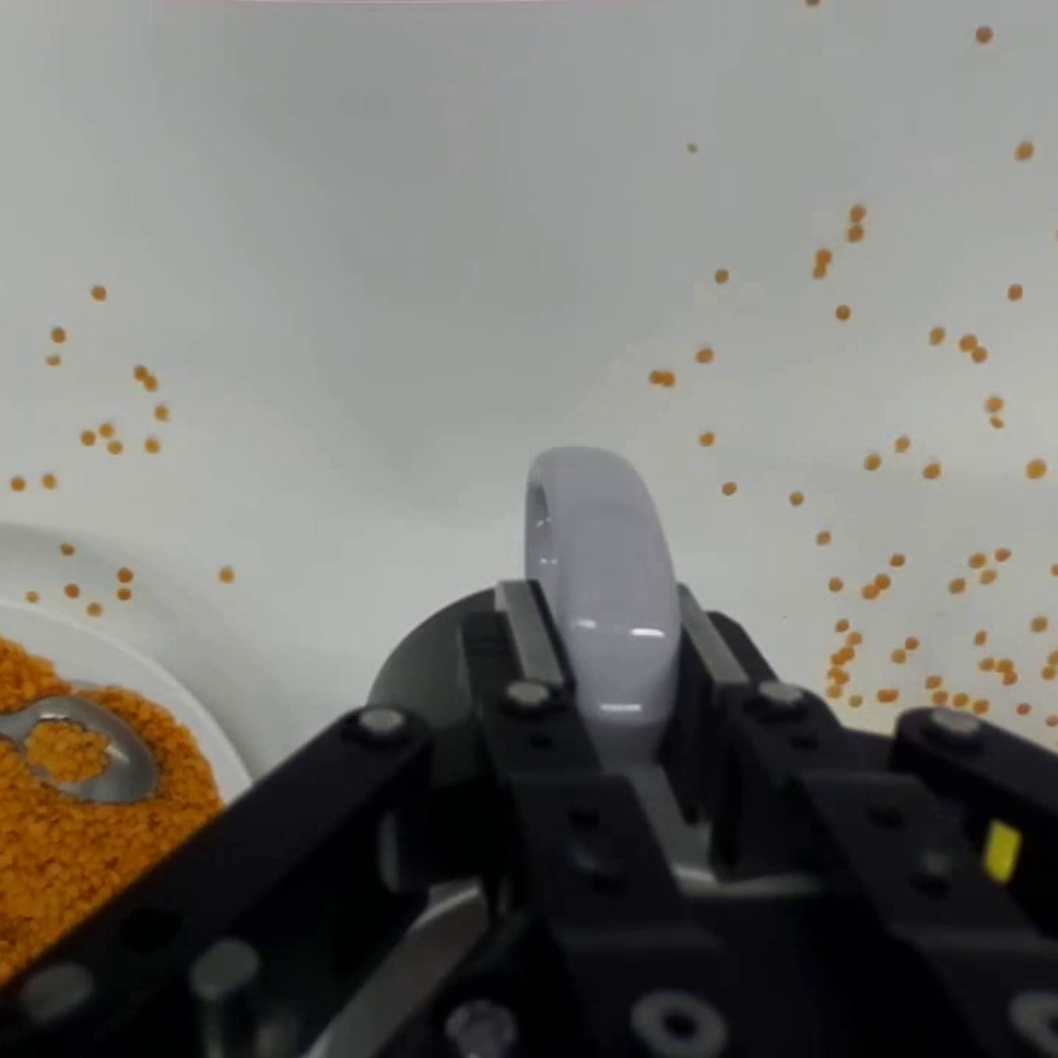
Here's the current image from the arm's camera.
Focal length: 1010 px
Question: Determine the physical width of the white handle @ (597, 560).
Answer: 1.9 centimetres.

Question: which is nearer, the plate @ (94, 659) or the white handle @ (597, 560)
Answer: The white handle.

